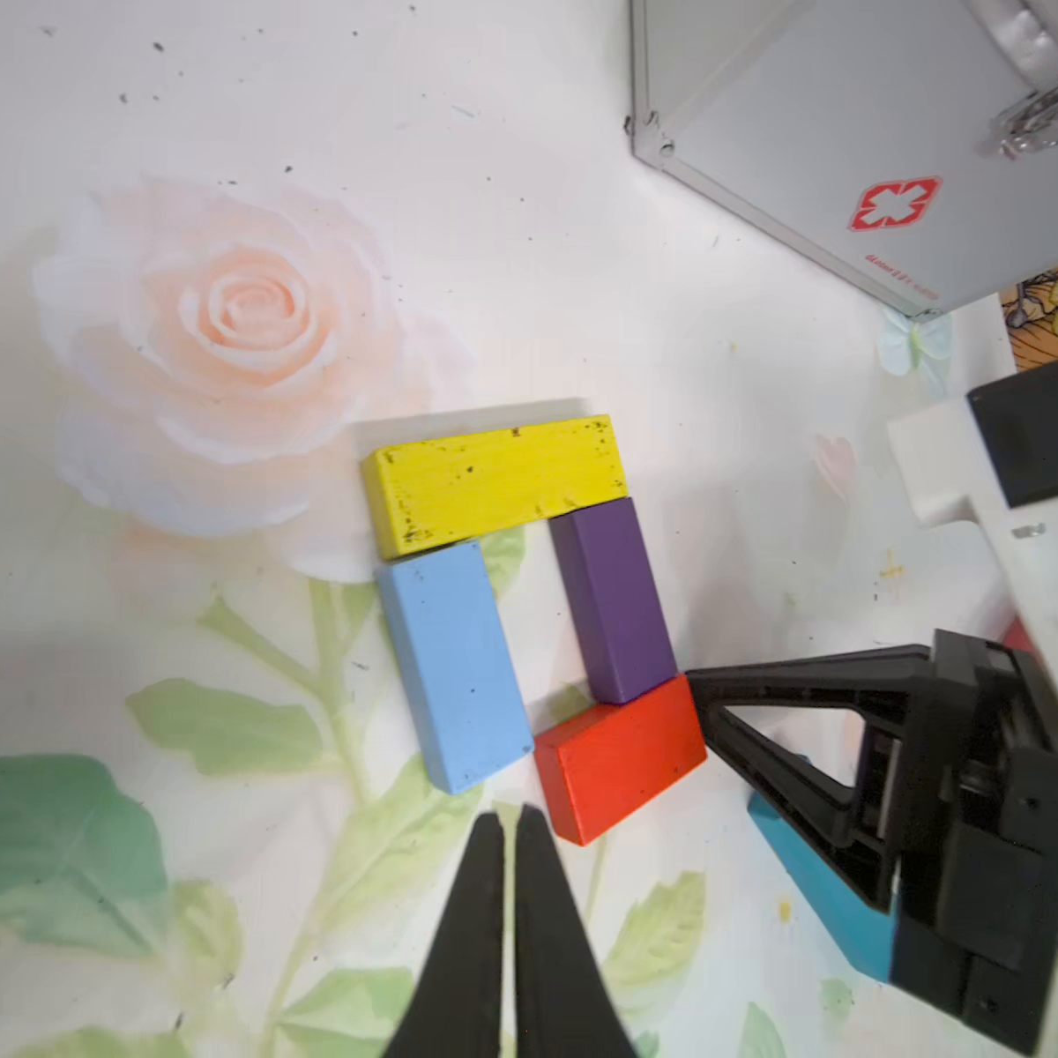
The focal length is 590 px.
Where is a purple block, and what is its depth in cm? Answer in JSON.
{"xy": [614, 600], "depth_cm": 20.1}
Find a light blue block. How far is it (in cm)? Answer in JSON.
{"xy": [453, 665], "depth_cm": 16.7}
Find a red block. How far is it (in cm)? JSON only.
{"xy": [618, 755], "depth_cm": 19.1}
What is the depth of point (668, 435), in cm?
24.9
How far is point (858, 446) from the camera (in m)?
0.327
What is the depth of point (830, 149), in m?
0.261
